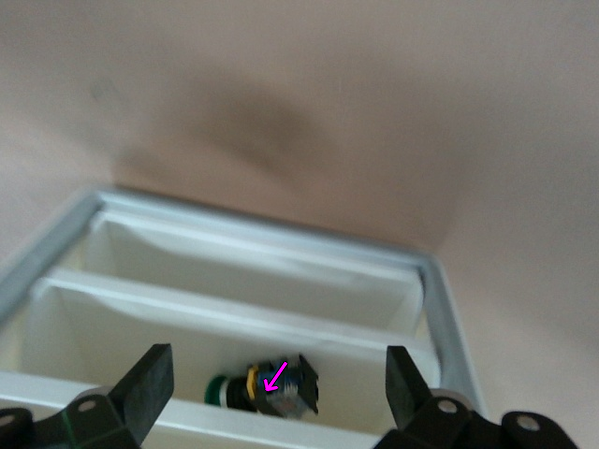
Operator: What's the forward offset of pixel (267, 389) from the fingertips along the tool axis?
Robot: ~8.2 cm.
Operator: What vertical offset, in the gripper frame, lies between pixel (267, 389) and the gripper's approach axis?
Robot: Down 5.7 cm.
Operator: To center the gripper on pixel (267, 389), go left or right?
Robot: Left.
